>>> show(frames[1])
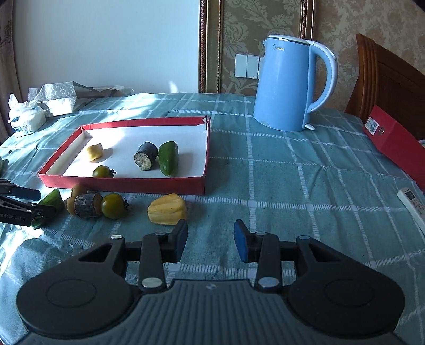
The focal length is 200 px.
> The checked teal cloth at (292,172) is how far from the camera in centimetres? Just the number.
32.7
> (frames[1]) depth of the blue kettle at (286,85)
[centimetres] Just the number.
39.8
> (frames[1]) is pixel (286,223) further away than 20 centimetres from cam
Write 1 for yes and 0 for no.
1
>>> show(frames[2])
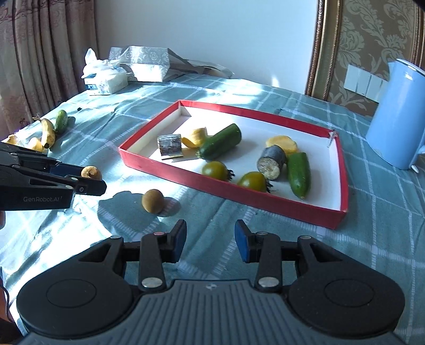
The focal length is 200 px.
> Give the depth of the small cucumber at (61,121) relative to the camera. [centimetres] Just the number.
37.5
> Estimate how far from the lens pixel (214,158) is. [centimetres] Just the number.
29.1
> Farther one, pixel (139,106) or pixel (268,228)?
pixel (139,106)
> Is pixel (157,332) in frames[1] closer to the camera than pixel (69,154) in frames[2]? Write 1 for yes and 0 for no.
1
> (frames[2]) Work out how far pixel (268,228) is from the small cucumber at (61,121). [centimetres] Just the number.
50.2
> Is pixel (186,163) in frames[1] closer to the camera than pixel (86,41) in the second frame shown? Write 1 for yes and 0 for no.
1
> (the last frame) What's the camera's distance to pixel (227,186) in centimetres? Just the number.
22.4
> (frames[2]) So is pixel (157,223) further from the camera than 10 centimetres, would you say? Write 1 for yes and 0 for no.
1
